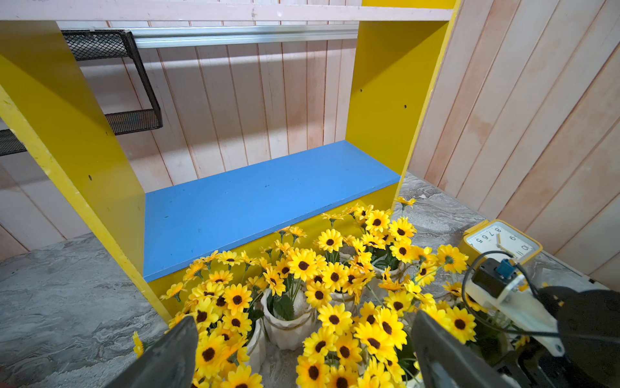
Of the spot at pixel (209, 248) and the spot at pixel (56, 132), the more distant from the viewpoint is the spot at pixel (209, 248).
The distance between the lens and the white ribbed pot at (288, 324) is 30 cm.
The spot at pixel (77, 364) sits 34 cm from the camera.
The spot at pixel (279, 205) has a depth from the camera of 39 cm.
